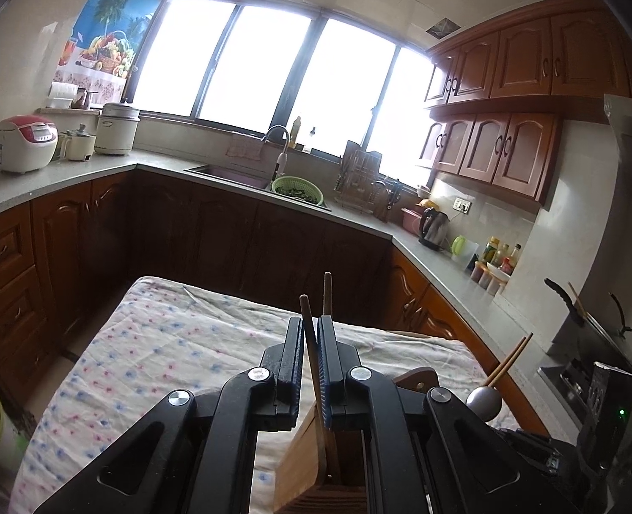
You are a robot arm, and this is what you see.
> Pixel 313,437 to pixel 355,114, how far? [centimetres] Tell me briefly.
From pixel 313,437 to pixel 355,114 it is 207 centimetres.
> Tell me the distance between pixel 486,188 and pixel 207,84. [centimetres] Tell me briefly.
A straight line from pixel 486,188 to pixel 207,84 would be 204 centimetres long.
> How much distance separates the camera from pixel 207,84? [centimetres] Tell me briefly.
Seen from the camera, pixel 207,84 lies at a depth of 156 centimetres.
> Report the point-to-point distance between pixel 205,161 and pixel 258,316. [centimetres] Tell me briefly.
The actual distance between pixel 205,161 and pixel 258,316 is close to 154 centimetres.
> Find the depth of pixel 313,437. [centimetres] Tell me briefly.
Measured from the camera, pixel 313,437 is 15 centimetres away.
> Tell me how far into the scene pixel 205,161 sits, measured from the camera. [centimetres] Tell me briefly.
The distance between the lens and pixel 205,161 is 162 centimetres.
